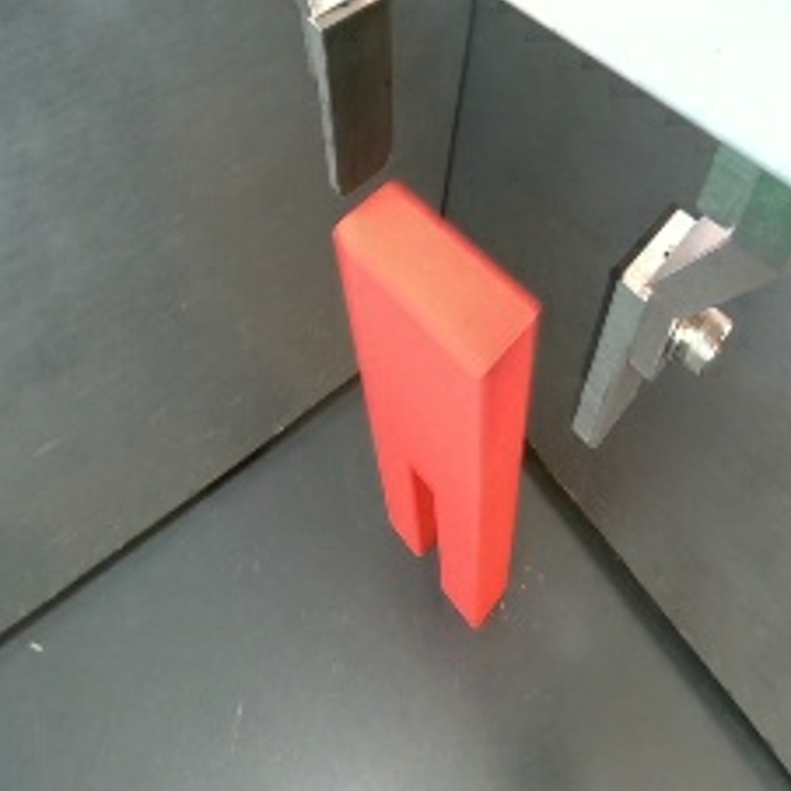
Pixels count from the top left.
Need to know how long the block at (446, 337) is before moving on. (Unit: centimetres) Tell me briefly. I'd say 15.4 centimetres.
